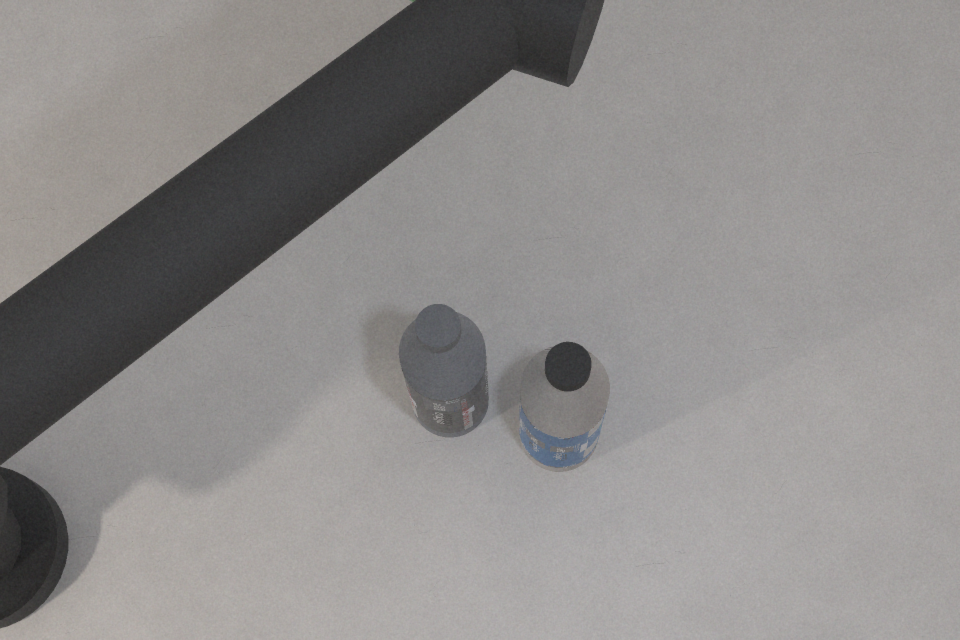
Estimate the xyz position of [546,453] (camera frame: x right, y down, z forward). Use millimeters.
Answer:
(49, 98, 986)

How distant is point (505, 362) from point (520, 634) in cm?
21.1

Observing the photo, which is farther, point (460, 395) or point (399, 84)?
point (460, 395)

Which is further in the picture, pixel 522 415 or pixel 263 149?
pixel 522 415

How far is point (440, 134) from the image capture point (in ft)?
3.71

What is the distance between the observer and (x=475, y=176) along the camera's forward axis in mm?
1118

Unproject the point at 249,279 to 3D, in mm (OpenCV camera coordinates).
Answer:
(-187, -33, 1094)

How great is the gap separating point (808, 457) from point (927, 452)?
0.09 metres

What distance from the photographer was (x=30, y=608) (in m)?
1.00

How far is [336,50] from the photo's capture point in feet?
3.80

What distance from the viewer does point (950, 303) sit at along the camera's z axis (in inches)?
42.26

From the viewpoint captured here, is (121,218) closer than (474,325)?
Yes

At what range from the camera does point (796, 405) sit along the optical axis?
3.445ft

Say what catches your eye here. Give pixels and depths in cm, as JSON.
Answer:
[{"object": "bottle", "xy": [445, 371], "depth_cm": 90.8}]

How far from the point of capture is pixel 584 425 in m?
0.91

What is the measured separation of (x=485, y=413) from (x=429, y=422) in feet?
0.18

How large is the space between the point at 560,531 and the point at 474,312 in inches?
7.41

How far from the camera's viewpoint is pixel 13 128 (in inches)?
44.95
